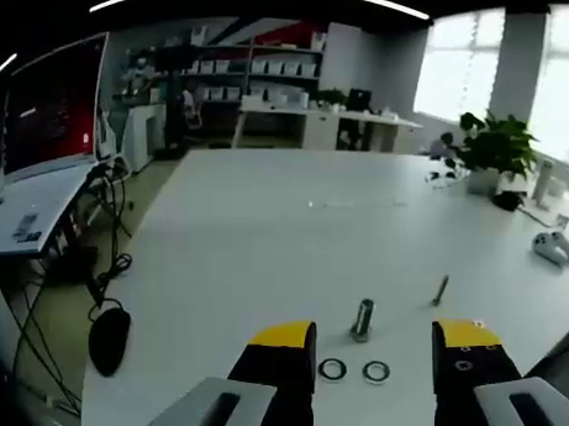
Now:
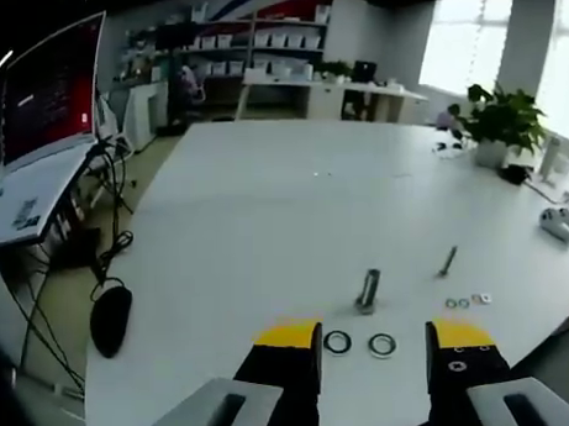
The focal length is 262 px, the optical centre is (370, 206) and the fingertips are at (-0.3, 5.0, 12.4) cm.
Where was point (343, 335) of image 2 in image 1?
[338, 363]
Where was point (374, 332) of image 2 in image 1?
[368, 360]
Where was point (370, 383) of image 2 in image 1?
[365, 407]
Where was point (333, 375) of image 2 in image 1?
[328, 400]
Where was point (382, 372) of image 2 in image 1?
[376, 397]
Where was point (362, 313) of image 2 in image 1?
[356, 341]
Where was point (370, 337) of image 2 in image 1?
[365, 365]
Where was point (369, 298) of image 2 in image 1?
[363, 326]
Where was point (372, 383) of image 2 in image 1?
[367, 407]
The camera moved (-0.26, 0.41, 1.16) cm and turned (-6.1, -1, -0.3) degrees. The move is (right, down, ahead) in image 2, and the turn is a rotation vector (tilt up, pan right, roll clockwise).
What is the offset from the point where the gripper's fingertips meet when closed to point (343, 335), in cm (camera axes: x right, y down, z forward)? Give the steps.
Same point in image 1: (338, 363)
Lens distortion: too large to triangulate
Estimated depth ~ 29.9 cm
Right of the camera ~ -3.4 cm
Down from the camera ~ 16.2 cm
Offset = (right, down, depth) - fingertips = (-3.4, 16.2, 29.9) - (-0.3, 5.0, 12.4) = (-3.1, 11.2, 17.5) cm
Between the fingers? no
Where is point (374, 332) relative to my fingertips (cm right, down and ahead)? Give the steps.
Same point in image 1: (368, 360)
Lens distortion: too large to triangulate
Estimated depth ~ 31.1 cm
Right of the camera ~ 0.5 cm
Down from the camera ~ 16.3 cm
Offset = (right, down, depth) - fingertips = (0.5, 16.3, 31.1) - (-0.3, 5.0, 12.4) = (0.8, 11.3, 18.7) cm
Between the fingers? no
